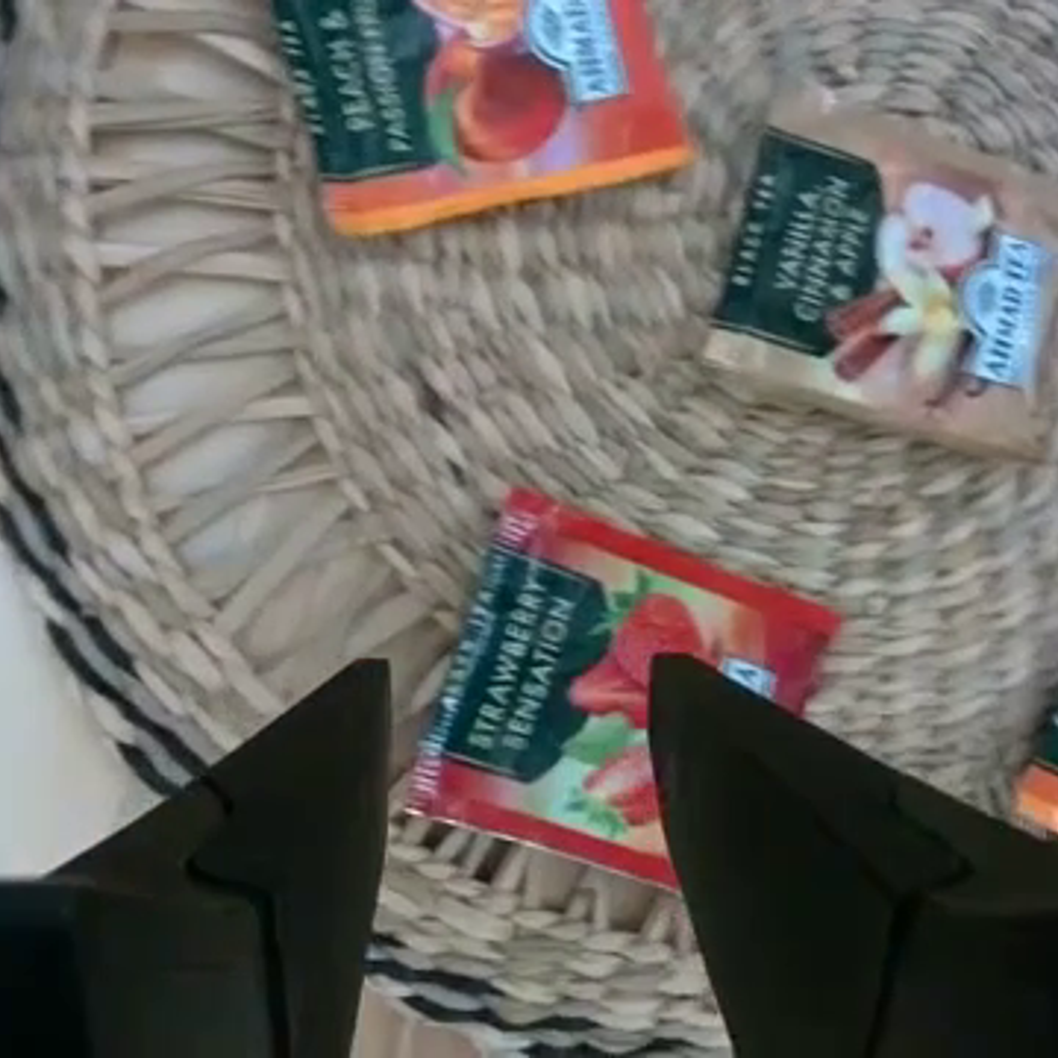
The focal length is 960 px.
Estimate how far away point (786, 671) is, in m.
0.20
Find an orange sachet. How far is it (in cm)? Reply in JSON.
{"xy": [480, 107], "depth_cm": 18.7}
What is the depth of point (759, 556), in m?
0.20
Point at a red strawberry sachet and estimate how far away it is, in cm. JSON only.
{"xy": [615, 700], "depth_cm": 19.3}
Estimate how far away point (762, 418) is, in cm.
20.1
